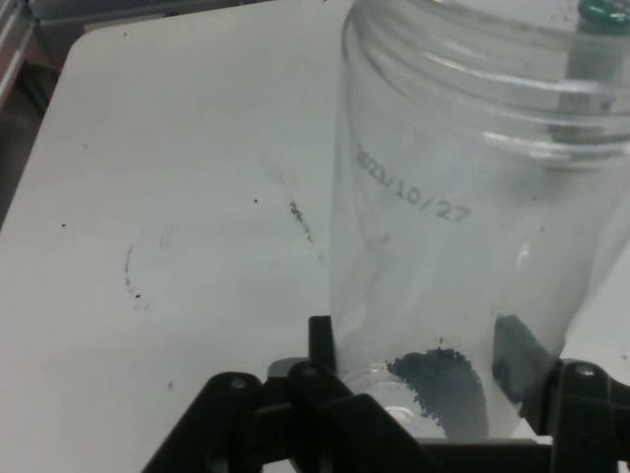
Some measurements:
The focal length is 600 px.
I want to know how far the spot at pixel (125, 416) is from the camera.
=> 32.9 centimeters or so.
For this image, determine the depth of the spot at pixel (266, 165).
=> I'd say 44.1 centimeters.
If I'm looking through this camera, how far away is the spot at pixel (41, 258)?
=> 41.4 centimeters.
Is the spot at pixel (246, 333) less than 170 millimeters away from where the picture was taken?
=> no
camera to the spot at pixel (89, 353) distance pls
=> 35.9 centimeters.
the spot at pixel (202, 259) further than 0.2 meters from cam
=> yes
